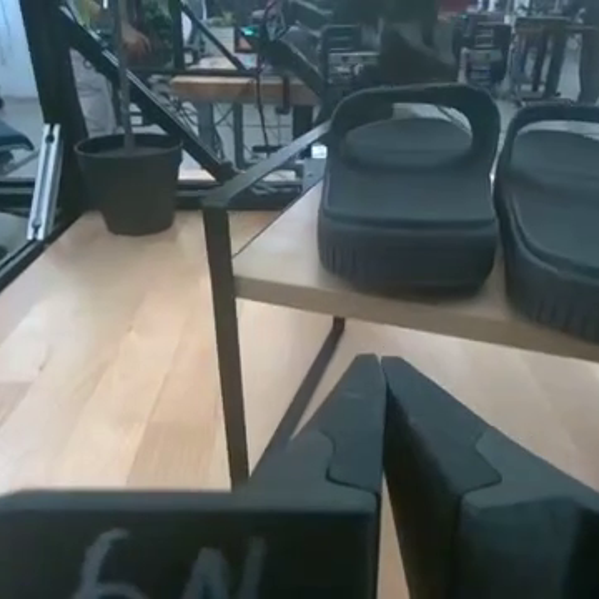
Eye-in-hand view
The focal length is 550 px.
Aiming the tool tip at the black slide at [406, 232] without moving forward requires 1.9 cm to the right and 0.7 cm up.
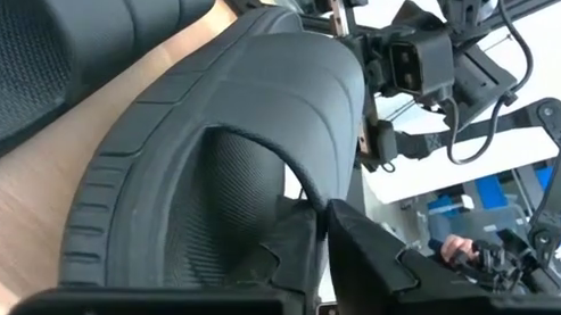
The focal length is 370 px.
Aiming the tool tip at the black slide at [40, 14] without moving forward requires 7.2 cm to the left and 5.6 cm up.
